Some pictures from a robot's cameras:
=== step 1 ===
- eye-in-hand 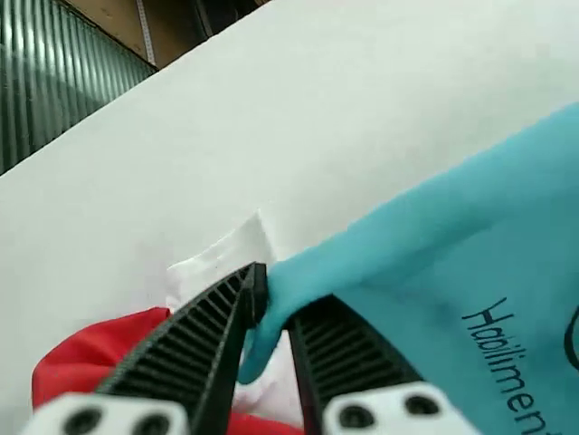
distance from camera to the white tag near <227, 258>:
32.1 centimetres
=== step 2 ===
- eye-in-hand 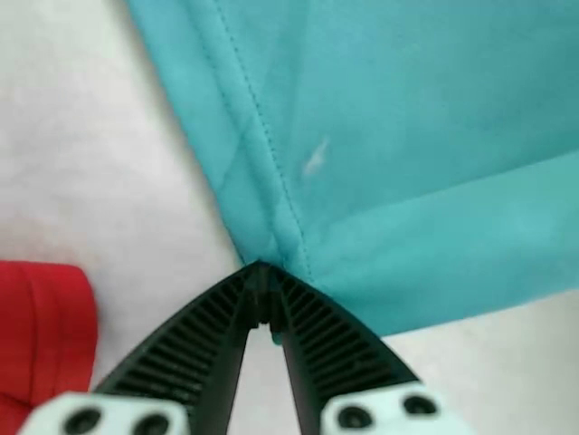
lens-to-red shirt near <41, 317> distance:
11.3 centimetres
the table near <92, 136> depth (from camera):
11.7 centimetres
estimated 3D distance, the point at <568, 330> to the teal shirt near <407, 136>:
7.7 centimetres
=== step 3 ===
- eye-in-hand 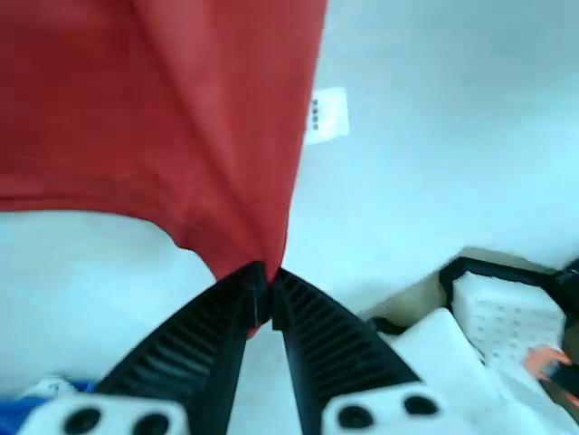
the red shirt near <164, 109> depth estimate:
14.3 centimetres
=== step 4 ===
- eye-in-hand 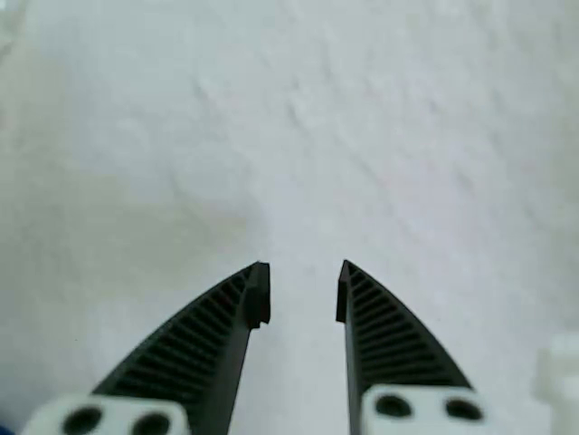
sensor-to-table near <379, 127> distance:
16.5 centimetres
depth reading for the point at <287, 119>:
16.7 centimetres
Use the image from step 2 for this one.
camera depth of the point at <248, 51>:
10.9 centimetres
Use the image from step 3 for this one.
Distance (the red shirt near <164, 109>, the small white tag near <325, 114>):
5.9 centimetres
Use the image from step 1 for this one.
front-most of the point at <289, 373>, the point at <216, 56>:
The point at <289, 373>
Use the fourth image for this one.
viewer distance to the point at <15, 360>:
18.4 centimetres
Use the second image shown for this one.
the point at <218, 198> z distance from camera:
11.8 centimetres
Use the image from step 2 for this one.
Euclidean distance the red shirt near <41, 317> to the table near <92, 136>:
5.2 centimetres
